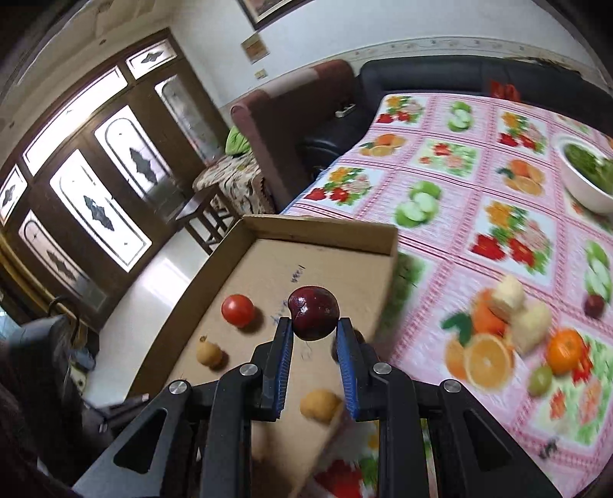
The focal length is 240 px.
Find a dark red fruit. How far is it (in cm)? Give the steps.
Pixel: (313, 307)
Edge pixels: (308, 285), (320, 338)
Size in the image = √((320 - 308)² + (338 - 285)²) = 54 px
Actual size ≈ 2.8 cm
Depth = focal length · actual size / size in the image = 240 · 2.8 / 54 = 12.4 cm
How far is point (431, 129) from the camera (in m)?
0.334
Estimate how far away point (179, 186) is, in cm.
256.0
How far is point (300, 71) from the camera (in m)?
1.115
